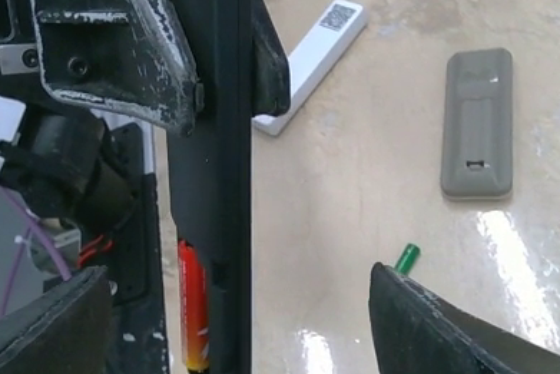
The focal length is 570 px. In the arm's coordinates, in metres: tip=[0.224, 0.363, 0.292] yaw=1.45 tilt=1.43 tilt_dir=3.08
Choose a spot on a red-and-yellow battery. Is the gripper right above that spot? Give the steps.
Red-and-yellow battery: at (195, 307)
Spot straight below the gripper: (238, 277)
Offset right in the picture ≈ -0.018 m
Offset up in the picture ≈ -0.001 m
Picture right, in the arm's axes = (cos(yaw), sin(yaw)) = (cos(1.45), sin(1.45)) = (0.121, 0.993)
Picture up, in the arm's axes = (-sin(yaw), cos(yaw)) = (-0.993, 0.121)
Move = offset right × picture right + offset up × picture up = -0.018 × (0.121, 0.993) + (-0.001) × (-0.993, 0.121) = (-0.001, -0.018) m
Goal = tip + move = (0.224, 0.363) + (-0.001, -0.018) = (0.223, 0.345) m
Length of the move = √((-0.001)² + (-0.018)²) = 0.018 m
Lined up (within 0.02 m)? 0.018 < 0.02, so yes
